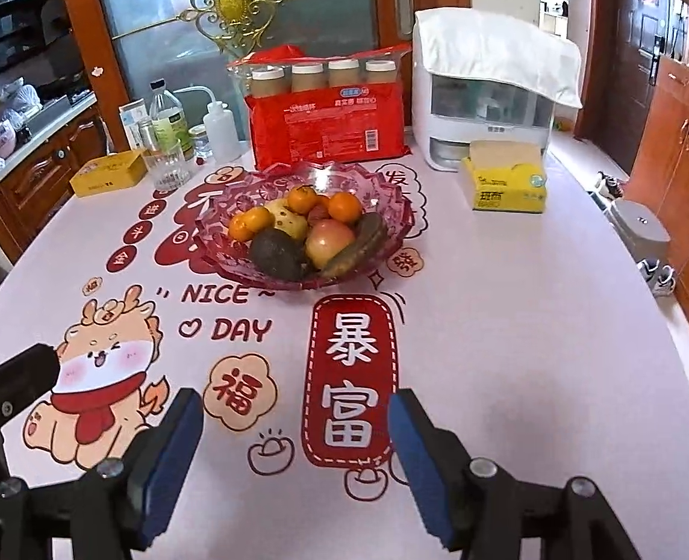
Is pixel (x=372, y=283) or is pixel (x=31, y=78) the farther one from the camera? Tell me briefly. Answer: My answer is pixel (x=31, y=78).
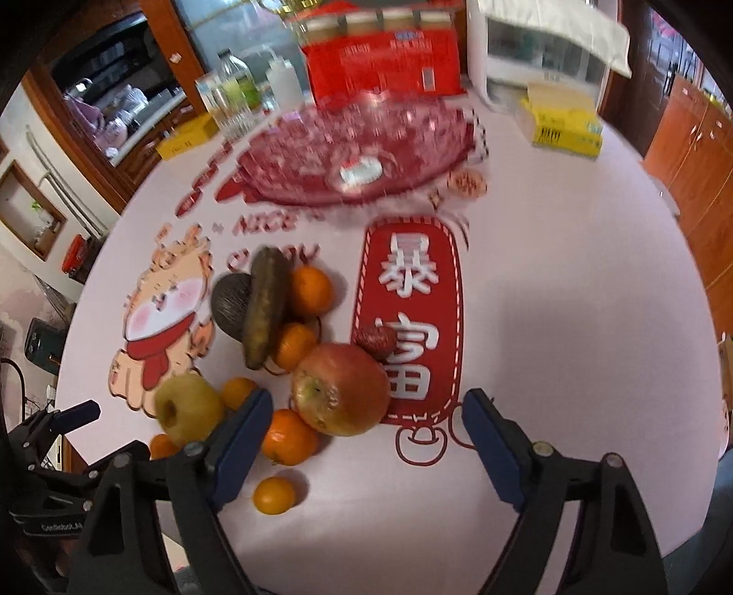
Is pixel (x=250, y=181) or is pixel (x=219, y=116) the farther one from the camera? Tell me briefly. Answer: My answer is pixel (x=219, y=116).
